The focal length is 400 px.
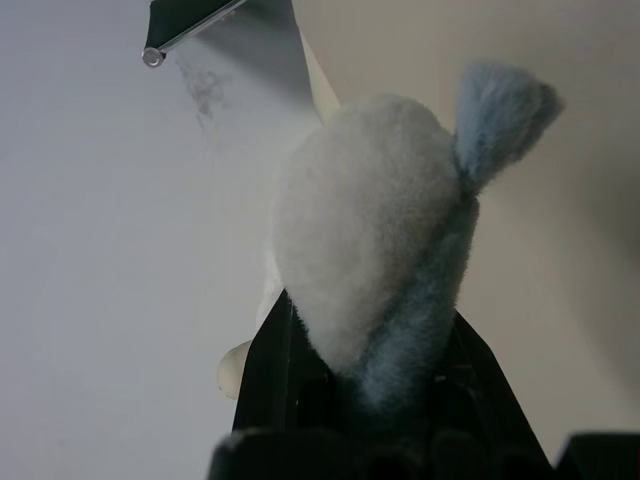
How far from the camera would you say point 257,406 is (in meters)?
0.057

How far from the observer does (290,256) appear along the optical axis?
0.214ft

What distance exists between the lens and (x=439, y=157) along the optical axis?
60 millimetres

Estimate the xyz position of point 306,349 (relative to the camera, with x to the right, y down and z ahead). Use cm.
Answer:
(-0.2, 1.7, 6.1)

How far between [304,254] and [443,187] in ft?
0.078

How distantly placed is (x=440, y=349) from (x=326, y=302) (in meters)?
0.019

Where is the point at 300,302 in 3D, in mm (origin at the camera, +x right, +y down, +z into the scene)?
(-3, 10, 64)

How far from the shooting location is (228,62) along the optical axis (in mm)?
865

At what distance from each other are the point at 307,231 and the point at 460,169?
0.083 feet

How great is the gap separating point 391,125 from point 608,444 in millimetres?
55

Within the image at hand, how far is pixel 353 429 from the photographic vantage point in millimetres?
61

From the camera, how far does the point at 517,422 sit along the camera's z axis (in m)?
0.060

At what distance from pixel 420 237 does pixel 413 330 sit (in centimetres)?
1.4

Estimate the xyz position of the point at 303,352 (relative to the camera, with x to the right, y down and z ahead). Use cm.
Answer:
(-0.3, 1.7, 6.1)

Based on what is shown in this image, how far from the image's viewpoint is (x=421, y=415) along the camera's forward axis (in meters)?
0.062

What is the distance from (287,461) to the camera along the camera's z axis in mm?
48

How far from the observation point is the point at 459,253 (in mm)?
60
